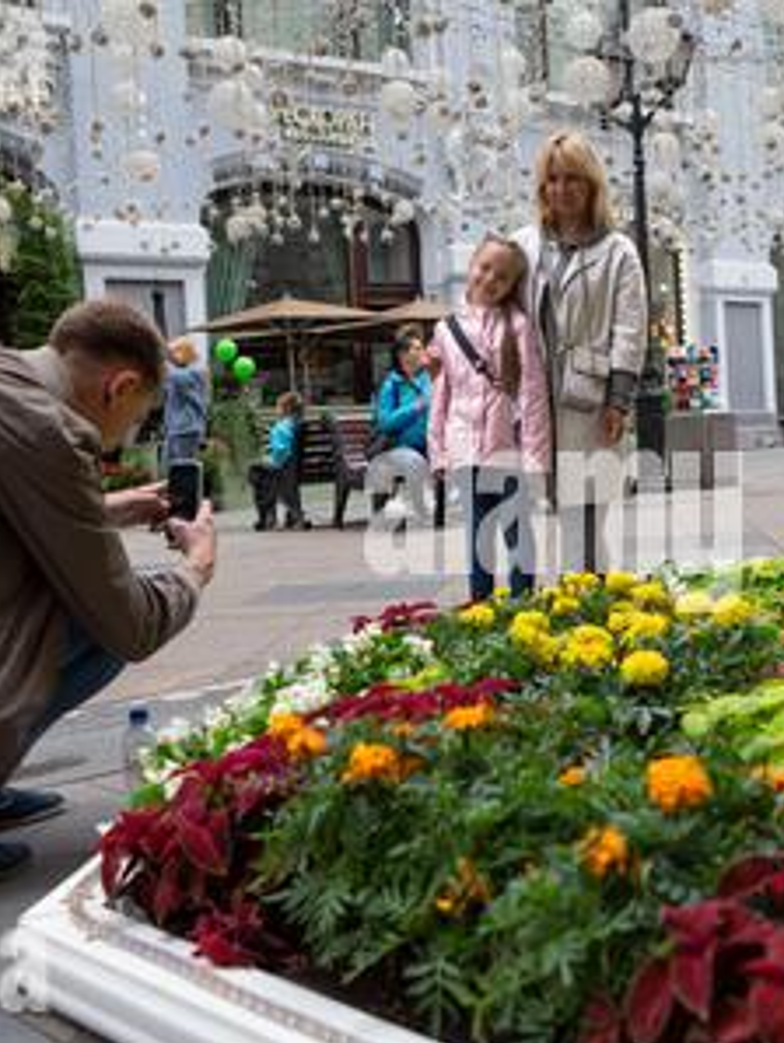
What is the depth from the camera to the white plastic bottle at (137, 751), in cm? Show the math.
Edge pixels: (144, 703), (129, 788)
True size parallel to the image plane: about 20.8 cm
Apparent size = sqrt((144 - 129)^2 + (788 - 703)^2) = 86 px
Focal length: about 1560 px
Distance = focal length * true size / apparent size = 1560 * 20.8 / 86 = 377.3 cm
